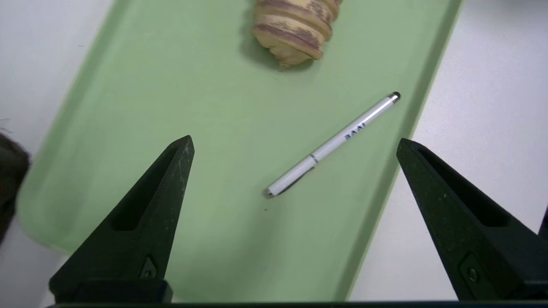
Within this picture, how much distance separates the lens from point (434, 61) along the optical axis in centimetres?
23.9

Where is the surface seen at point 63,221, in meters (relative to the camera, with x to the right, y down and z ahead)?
(-0.170, 0.053, 0.220)

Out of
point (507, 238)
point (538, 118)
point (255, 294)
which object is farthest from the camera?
point (538, 118)

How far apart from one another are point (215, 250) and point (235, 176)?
62 mm

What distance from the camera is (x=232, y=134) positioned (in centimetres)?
22.9

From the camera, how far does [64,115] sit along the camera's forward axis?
0.218 meters

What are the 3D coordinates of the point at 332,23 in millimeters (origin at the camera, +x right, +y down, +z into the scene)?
(46, -104, 216)

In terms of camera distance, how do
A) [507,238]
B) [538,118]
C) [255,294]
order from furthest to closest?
[538,118], [255,294], [507,238]

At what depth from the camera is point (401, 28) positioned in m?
0.240

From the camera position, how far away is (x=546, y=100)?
24.4 centimetres

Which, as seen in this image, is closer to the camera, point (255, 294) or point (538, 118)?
point (255, 294)

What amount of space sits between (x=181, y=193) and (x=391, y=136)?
188 mm

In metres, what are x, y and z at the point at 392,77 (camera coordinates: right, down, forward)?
(0.103, -0.068, 0.237)

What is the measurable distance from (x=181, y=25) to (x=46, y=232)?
7.88 inches

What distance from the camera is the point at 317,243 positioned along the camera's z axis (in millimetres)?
227

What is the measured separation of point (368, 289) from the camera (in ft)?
0.749

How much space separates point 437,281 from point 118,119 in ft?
0.981

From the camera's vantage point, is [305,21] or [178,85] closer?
[305,21]

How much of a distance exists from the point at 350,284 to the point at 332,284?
0.014m

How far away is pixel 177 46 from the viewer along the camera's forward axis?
0.761 feet

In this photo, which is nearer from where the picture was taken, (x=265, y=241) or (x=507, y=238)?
(x=507, y=238)

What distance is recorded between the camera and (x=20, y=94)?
0.227 m

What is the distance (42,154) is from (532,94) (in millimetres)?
417
